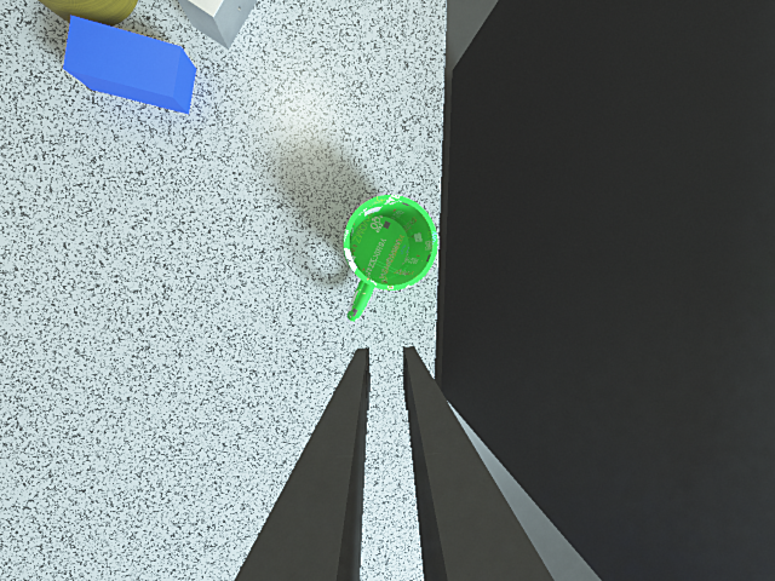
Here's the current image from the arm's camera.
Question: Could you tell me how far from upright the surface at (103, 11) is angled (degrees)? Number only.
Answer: 5

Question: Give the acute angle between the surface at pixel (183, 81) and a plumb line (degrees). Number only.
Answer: 0

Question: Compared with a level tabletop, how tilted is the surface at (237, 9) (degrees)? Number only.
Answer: 90

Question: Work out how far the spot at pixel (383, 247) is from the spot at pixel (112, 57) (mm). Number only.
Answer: 271

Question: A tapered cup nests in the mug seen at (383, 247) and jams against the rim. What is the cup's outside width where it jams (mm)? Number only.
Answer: 71

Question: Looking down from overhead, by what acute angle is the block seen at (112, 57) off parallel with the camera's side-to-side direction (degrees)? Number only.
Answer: 11

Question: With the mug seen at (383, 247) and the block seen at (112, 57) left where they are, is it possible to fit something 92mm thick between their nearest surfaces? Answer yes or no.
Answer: Yes

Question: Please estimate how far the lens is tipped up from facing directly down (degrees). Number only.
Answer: 10

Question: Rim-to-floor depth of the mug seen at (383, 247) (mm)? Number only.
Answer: 69

